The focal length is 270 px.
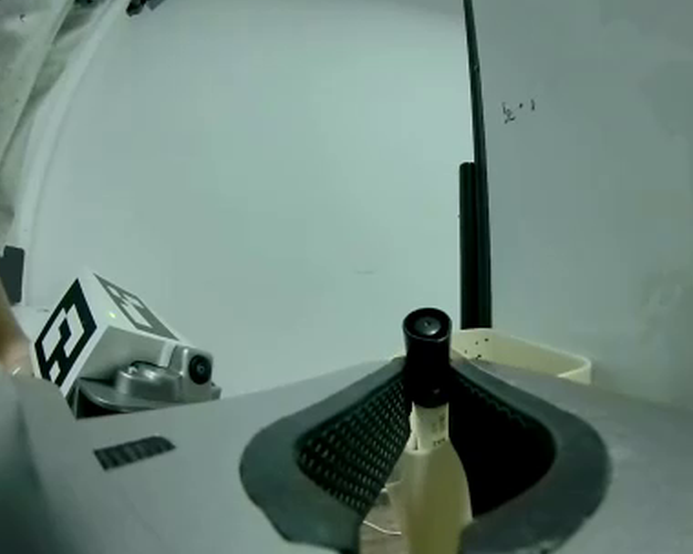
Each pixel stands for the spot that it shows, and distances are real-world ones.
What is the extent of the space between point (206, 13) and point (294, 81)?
33.34 inches

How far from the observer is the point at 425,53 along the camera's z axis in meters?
1.168

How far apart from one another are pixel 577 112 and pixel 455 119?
1336mm

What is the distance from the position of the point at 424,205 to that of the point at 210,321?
1.083 meters

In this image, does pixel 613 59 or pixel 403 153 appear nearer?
pixel 613 59

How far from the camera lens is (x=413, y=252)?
47.43 inches

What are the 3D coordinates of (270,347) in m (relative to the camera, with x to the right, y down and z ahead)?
(-0.329, 0.304, 1.237)

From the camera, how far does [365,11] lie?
3.864 feet

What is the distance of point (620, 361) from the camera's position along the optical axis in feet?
0.318

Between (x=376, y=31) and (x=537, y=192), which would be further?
(x=376, y=31)

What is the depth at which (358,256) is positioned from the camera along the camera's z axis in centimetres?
121.2

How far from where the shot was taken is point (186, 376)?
17.7 centimetres

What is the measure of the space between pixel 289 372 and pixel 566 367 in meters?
1.226

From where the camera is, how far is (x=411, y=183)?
1.196 m

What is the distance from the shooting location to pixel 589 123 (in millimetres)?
103

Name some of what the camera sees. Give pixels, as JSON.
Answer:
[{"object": "whiteboard marker", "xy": [429, 482]}]

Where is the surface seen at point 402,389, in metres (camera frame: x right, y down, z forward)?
(0.019, 0.043, 0.103)

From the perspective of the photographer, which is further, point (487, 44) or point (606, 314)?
point (487, 44)
